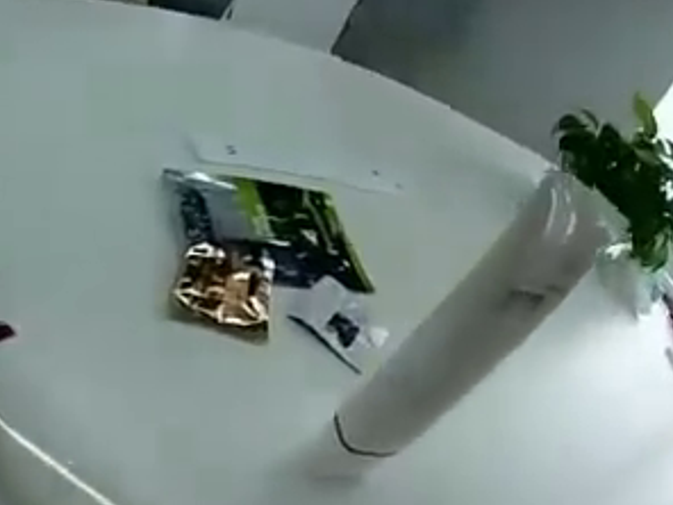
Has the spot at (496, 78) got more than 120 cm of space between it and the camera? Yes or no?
Yes
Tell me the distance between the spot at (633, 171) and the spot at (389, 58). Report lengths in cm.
277.5 cm
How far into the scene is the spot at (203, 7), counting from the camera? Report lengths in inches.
69.9 in
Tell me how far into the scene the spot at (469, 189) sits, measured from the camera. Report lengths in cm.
75.8 cm
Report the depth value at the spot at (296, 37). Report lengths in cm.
279.8 cm
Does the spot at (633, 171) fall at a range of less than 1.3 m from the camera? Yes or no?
Yes
